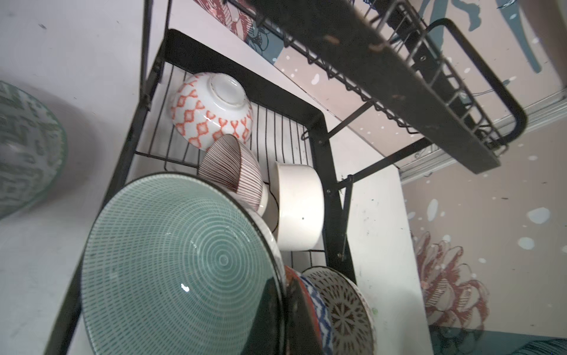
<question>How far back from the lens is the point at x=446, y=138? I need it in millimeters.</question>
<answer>approx. 128 millimeters</answer>
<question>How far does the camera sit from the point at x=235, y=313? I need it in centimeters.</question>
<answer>approx. 12.6 centimeters</answer>
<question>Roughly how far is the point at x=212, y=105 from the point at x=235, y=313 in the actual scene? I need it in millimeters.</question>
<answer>approx. 205 millimeters</answer>
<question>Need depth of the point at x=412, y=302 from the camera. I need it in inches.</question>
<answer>approx. 17.3 inches</answer>
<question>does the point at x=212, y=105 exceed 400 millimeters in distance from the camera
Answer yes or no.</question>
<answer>no</answer>
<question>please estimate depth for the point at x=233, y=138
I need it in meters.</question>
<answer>approx. 0.205 meters</answer>
